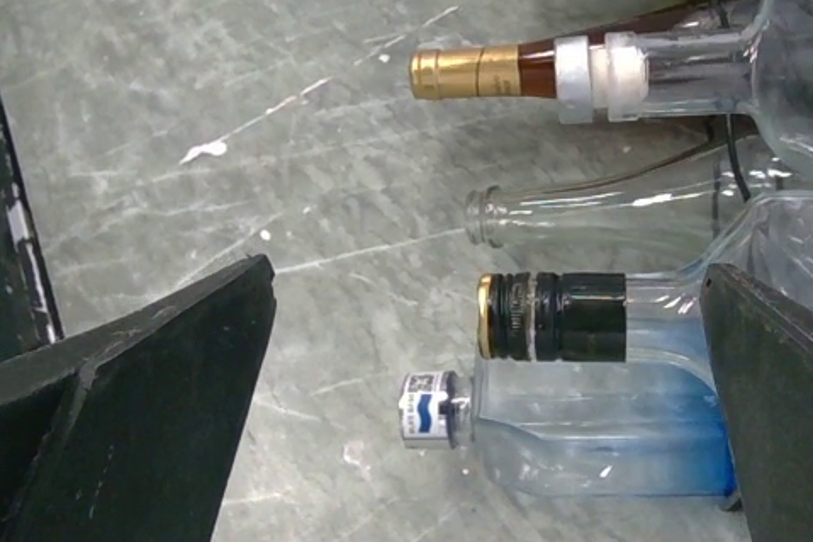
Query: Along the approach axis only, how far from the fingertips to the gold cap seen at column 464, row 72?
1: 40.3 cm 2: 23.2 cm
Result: 2
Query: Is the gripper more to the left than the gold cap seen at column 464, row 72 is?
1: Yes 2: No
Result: 2
